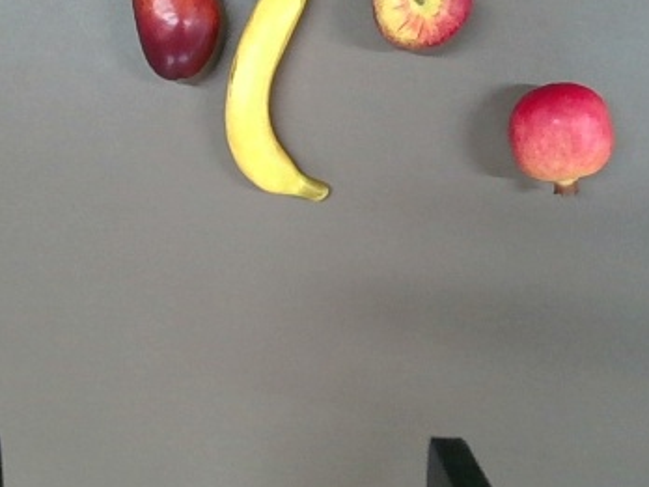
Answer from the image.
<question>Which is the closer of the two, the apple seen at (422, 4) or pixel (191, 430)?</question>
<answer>the apple seen at (422, 4)</answer>
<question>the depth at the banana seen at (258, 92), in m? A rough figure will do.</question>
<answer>0.57 m</answer>
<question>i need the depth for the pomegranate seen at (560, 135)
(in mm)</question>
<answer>546 mm</answer>
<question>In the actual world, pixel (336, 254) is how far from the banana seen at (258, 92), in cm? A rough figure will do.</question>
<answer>16 cm</answer>
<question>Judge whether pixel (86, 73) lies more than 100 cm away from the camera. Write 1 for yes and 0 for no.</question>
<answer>0</answer>
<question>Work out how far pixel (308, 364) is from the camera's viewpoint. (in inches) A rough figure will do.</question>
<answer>26 in</answer>
